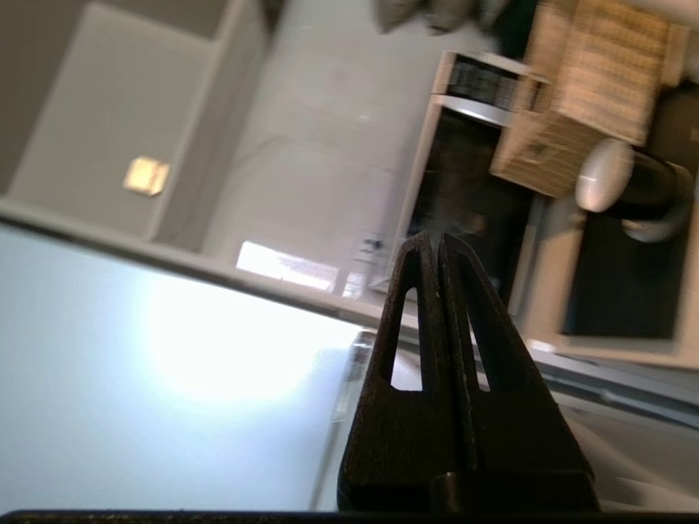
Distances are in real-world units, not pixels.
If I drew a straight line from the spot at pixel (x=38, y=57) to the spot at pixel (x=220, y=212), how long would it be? 60.8 centimeters.
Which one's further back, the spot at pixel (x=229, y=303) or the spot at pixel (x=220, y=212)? The spot at pixel (x=220, y=212).
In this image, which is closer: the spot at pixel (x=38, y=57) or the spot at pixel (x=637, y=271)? The spot at pixel (x=637, y=271).
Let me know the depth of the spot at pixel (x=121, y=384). 63.2 centimeters.
